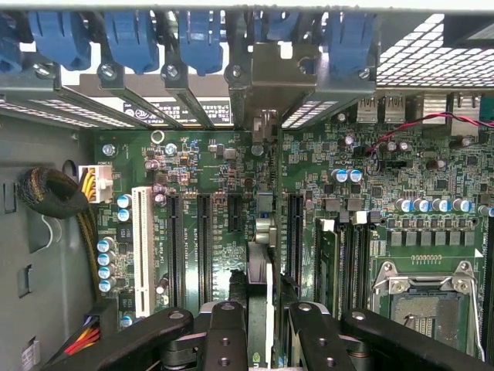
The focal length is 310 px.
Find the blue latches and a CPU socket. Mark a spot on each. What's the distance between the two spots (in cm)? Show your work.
Blue latches: at (201, 35), depth ≈ 8.2 cm
CPU socket: at (425, 301), depth ≈ 21.5 cm
Difference in the image plane ≈ 18.6 cm
Depth difference = 21.5 − 8.2 = 13.3 cm
Straight-line distance = √(difference in the image plane² + depth difference²) = √(18.6² + 13.3²) = 22.9 cm
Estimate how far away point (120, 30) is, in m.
0.080
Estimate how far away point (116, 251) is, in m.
0.207
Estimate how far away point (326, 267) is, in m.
0.203
